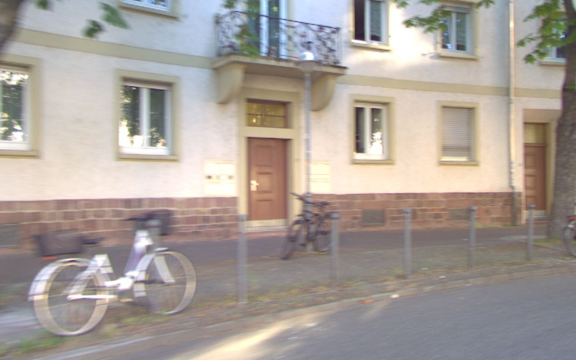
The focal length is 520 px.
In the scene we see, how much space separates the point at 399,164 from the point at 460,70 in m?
3.42

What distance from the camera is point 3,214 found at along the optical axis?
866 centimetres

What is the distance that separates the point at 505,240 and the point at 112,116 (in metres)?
8.83

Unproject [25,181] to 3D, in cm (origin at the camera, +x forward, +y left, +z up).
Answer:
(899, 481, -3)

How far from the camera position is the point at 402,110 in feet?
48.3

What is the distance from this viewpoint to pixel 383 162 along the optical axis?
14.4 m

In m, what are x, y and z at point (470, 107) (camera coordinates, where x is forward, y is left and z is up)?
(15.90, -5.30, 2.05)

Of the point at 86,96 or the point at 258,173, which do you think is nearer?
the point at 86,96

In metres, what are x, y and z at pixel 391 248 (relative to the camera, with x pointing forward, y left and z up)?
(10.50, -2.00, -1.29)

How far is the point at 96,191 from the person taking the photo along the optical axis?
9.90m

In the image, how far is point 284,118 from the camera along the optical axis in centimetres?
1334

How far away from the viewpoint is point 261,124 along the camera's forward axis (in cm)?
1267

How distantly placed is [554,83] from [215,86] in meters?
11.1

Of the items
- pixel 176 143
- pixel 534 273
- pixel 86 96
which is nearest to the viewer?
pixel 534 273

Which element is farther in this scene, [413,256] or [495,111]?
[495,111]

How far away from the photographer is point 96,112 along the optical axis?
32.6 feet

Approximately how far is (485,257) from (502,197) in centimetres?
669

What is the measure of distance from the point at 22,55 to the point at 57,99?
962 mm

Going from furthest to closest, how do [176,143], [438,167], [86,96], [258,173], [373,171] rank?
1. [438,167]
2. [373,171]
3. [258,173]
4. [176,143]
5. [86,96]

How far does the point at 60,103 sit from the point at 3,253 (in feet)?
9.40

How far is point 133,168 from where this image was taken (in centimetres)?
1044

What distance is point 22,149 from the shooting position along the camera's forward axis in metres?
8.89

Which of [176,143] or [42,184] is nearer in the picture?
[42,184]
